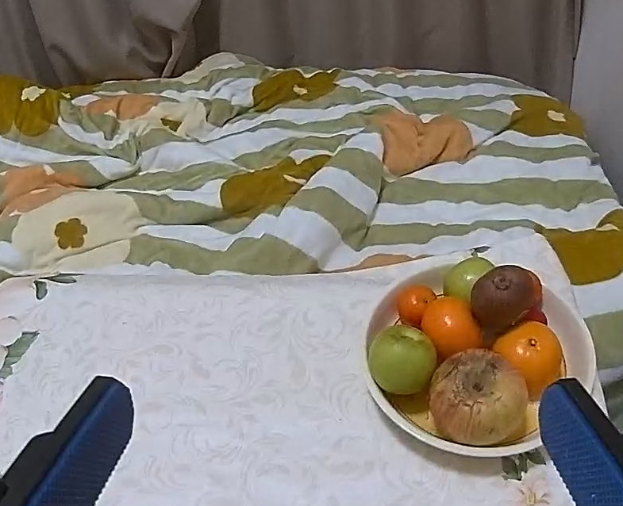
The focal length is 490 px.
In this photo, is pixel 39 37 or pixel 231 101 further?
pixel 39 37

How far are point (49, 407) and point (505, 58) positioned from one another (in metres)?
1.542

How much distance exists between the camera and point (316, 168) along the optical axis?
3.039ft

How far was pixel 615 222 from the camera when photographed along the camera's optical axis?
2.306 ft

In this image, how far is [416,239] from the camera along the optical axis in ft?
2.605

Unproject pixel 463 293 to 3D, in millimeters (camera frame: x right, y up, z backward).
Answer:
(131, -35, -409)

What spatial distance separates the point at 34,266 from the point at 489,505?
2.809 ft

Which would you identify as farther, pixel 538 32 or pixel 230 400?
pixel 538 32

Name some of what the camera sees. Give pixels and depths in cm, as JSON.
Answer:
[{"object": "brown kiwi", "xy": [504, 297], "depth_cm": 34.9}, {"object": "brownish wrinkled fruit", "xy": [478, 397], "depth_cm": 30.8}, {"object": "cream bowl", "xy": [578, 332], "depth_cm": 37.7}, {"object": "green-striped flowered quilt", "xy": [252, 182], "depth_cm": 89.6}, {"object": "white floral cloth", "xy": [268, 451], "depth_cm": 36.0}]

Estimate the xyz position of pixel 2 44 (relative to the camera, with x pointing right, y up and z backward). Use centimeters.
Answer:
(-107.3, 70.8, -132.4)

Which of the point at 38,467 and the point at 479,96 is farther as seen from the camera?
the point at 479,96

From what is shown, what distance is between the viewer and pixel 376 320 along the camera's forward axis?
1.356 feet

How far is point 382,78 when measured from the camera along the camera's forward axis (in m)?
1.272

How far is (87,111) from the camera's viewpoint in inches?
43.28

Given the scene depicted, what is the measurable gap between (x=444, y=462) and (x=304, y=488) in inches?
4.25

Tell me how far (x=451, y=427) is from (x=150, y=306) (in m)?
0.320

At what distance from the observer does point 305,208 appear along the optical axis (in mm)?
770

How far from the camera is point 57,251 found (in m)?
0.836
